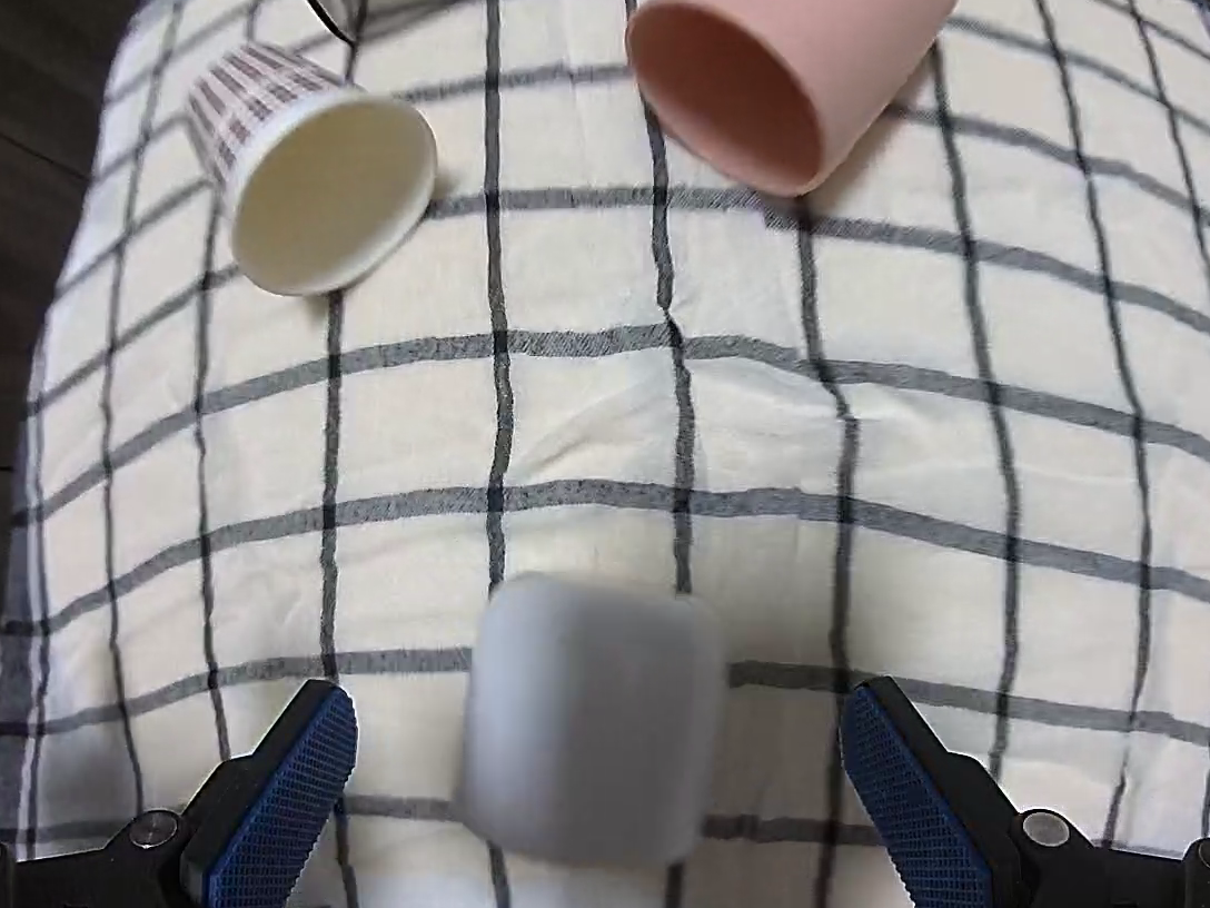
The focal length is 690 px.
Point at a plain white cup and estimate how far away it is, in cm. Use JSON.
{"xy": [596, 688], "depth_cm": 20.8}
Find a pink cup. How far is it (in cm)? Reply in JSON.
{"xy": [775, 50], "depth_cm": 13.7}
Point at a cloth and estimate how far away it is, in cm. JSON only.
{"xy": [966, 422], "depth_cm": 19.5}
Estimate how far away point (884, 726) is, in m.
0.096
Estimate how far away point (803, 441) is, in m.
0.201
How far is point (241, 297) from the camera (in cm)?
23.0
